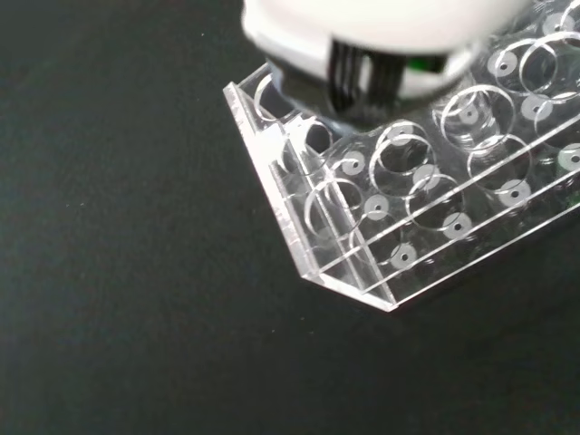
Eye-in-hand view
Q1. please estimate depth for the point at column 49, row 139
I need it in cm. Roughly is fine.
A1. 37

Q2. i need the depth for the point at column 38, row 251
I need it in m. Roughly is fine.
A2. 0.34

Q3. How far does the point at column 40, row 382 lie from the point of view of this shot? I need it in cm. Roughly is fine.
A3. 31

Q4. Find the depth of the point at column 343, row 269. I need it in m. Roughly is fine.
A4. 0.19

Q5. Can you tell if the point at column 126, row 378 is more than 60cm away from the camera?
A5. no

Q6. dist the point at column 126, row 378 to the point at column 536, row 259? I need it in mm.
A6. 201

